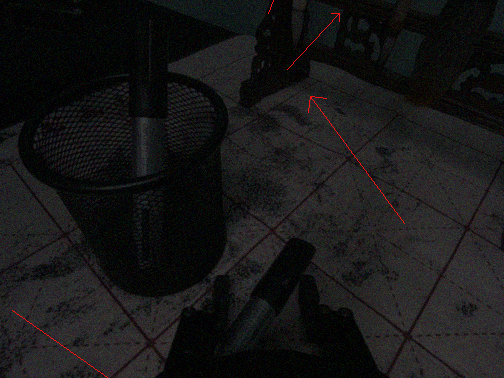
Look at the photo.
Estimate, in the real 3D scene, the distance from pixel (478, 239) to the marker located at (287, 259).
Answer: 143 millimeters
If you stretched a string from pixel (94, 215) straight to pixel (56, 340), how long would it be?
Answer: 87 millimeters
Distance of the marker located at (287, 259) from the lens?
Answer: 183 millimeters
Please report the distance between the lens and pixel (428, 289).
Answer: 192 millimeters
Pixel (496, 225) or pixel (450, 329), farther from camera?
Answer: Pixel (496, 225)
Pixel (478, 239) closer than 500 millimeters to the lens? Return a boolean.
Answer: True
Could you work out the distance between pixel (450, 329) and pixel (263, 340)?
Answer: 107 millimeters
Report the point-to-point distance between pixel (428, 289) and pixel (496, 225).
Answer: 86 millimeters
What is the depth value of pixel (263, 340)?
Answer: 169 millimeters
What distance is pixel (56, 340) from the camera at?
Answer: 165 millimeters
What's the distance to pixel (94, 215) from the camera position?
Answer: 130 millimeters
